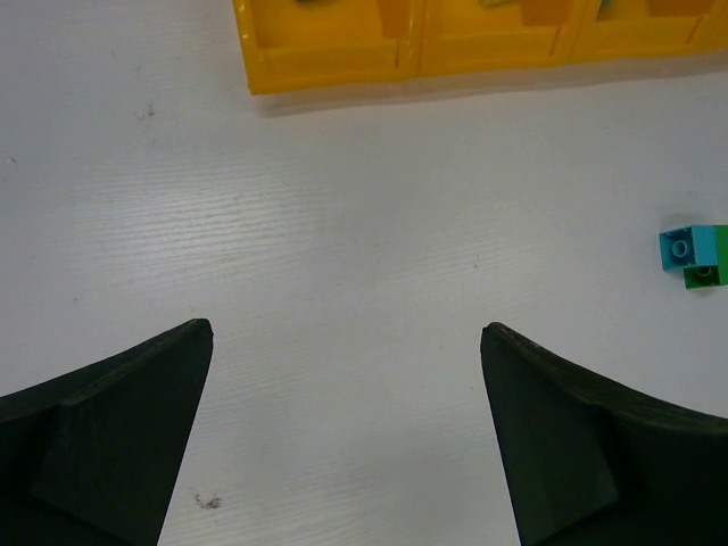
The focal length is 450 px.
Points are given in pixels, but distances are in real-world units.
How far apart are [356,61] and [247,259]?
155mm

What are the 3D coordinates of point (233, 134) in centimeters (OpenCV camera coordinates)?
(-9.1, -10.5, 32.1)

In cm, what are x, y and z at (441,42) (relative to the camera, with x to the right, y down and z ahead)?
(5.7, -16.3, 30.3)

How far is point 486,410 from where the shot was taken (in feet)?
1.070

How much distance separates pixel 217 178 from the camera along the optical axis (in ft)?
1.038

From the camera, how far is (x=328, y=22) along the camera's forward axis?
338 millimetres

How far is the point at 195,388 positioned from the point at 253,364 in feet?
0.565

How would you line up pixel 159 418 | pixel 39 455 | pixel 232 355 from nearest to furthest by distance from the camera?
pixel 39 455 → pixel 159 418 → pixel 232 355

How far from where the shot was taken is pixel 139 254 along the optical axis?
0.303 m

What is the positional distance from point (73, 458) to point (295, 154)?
0.907 ft

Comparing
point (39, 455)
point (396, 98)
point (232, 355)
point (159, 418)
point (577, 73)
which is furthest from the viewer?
point (577, 73)

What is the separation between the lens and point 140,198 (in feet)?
1.007

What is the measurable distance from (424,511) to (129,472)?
0.264 meters

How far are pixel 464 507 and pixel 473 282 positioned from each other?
0.534 ft

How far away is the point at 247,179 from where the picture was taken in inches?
12.57

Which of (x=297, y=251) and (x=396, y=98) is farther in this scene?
(x=396, y=98)

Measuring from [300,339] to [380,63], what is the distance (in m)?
0.200

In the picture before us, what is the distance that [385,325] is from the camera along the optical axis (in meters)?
0.322

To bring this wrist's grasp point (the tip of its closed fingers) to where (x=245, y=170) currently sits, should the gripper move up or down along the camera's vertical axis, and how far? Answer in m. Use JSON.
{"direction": "up", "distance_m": 0.096}

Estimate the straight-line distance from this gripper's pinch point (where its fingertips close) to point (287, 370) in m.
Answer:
0.172

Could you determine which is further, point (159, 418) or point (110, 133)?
point (110, 133)

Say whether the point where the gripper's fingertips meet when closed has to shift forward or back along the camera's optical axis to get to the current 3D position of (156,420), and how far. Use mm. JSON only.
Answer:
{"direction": "back", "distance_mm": 38}

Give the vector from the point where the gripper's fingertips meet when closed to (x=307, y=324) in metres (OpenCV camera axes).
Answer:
(-0.031, 0.015, 0.165)

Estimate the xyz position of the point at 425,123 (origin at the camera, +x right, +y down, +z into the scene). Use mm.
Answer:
(52, -121, 344)

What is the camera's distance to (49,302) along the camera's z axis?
0.292 metres

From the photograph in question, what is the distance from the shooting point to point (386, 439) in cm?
31.4
